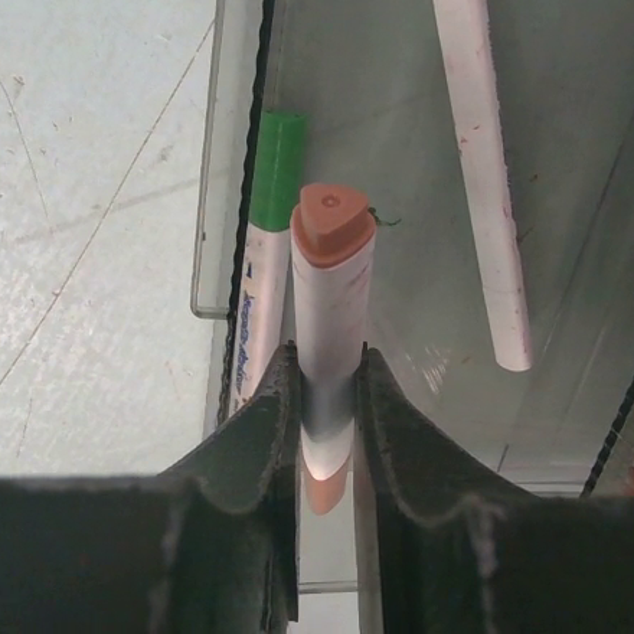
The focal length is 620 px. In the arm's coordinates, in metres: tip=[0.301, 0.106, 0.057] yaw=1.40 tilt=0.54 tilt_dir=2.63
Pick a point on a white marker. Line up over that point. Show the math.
White marker: pixel (461, 20)
Going straight down, the gripper lands at: (303, 291)
Error right in the image ~ 0.040 m
Error up in the image ~ 0.076 m
Image right, in the arm's axes = (cos(yaw), sin(yaw)) = (cos(1.40), sin(1.40)) = (0.170, 0.985)
Image up, in the arm's axes = (-sin(yaw), cos(yaw)) = (-0.985, 0.170)
Move = error right * image right + error up * image up = 0.040 * (0.170, 0.985) + 0.076 * (-0.985, 0.170) = (-0.068, 0.052) m
Target = tip + move = (0.301, 0.106) + (-0.068, 0.052) = (0.233, 0.158) m
Length of the move = sqrt((-0.068)**2 + 0.052**2) = 0.086 m
Lined up before the move (within 0.02 m)? 0.086 >= 0.02, so no
